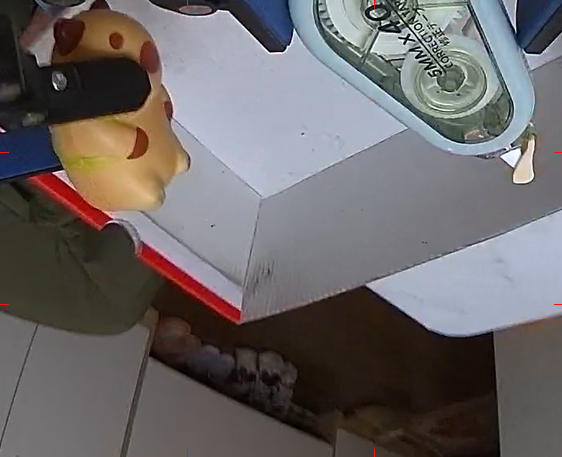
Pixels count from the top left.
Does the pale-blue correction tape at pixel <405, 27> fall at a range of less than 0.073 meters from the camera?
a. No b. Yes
a.
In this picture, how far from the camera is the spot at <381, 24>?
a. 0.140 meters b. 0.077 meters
a.
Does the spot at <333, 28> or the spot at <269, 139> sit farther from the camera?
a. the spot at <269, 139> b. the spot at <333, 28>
a.
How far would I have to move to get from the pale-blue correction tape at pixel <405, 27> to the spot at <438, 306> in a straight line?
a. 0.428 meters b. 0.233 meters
a.
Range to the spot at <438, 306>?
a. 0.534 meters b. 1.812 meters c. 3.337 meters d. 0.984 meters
a.
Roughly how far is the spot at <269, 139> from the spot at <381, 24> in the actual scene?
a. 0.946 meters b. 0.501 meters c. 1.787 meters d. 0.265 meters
d.
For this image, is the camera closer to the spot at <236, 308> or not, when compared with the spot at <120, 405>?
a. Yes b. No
a.
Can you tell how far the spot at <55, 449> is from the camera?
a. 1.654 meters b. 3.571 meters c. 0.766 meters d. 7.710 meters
a.
